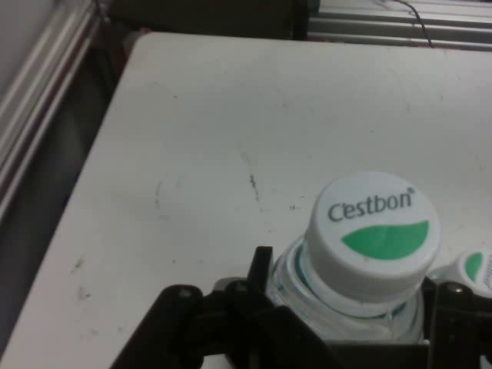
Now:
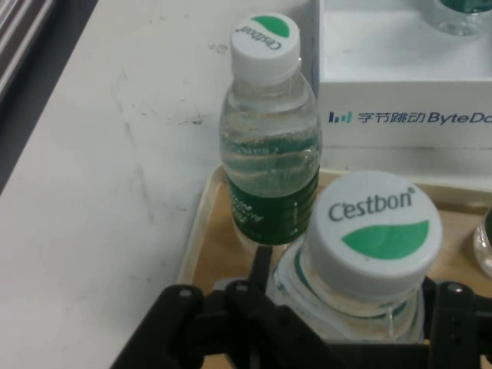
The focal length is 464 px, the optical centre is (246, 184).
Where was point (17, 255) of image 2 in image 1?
out of view
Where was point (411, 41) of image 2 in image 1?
out of view
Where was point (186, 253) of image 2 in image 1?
out of view
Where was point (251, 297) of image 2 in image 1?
on the gripper
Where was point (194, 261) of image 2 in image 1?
out of view
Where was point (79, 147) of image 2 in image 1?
out of view
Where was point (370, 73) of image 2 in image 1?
out of view
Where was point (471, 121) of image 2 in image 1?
out of view
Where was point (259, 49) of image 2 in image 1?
out of view
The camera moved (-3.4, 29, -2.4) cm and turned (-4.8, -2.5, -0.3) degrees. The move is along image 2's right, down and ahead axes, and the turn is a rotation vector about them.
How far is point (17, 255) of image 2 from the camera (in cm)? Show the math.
Same point in image 1: out of view, so can't triangulate
Depth ≈ 37.0 cm
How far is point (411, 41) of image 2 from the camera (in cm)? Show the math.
Same point in image 1: out of view, so can't triangulate
Depth ≈ 45.7 cm
